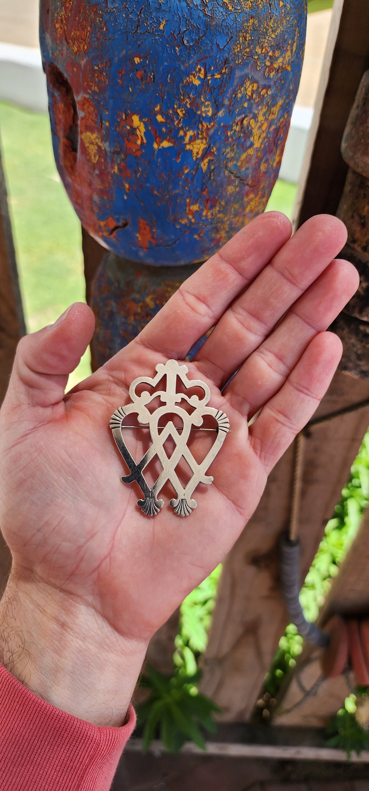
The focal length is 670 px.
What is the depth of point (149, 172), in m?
0.214
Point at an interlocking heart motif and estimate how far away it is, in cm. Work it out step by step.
Location: (165, 432)
Opposite edges: (170, 360), (171, 507)
Apparent size = √((171 − 170)² + (507 − 360)²) = 147 px
Real size ≈ 5.9 cm
Distance = focal length × real size ÷ apparent size = 670 × 5.9 ÷ 147 = 26.9 cm
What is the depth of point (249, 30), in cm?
20.1
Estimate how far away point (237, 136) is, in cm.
21.2
